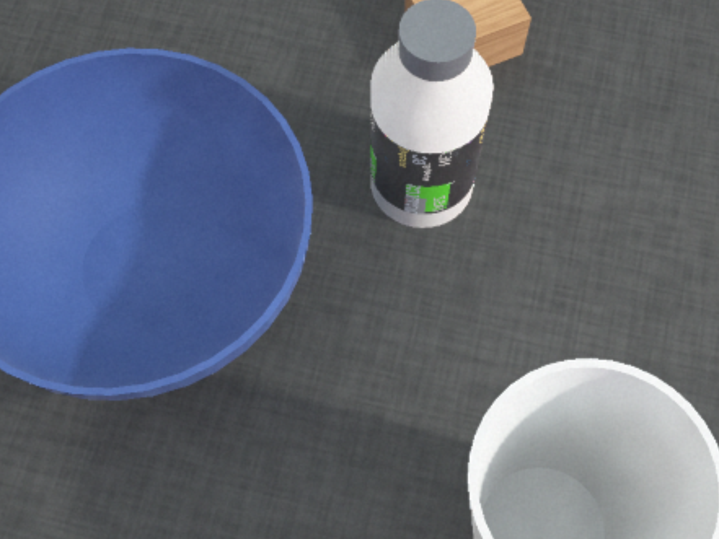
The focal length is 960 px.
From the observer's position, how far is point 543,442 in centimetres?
39.9

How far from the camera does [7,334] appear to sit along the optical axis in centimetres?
42.6

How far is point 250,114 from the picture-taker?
450 mm

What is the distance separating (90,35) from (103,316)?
166mm

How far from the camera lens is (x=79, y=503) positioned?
429mm

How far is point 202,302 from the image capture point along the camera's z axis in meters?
0.462

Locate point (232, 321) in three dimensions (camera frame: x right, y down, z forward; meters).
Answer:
(-0.059, 0.024, 0.448)

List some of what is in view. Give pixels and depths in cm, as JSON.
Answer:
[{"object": "bowl", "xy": [119, 223], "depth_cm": 47.9}, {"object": "bottle", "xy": [427, 116], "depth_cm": 39.5}, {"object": "cup", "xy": [595, 490], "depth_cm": 41.8}]

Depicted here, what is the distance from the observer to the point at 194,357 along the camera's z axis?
0.437 meters

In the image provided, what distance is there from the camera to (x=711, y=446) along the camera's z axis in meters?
0.321

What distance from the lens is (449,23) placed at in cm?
37.8

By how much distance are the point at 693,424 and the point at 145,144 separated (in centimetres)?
29.2

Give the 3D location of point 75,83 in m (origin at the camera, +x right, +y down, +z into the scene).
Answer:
(-0.132, -0.087, 0.454)
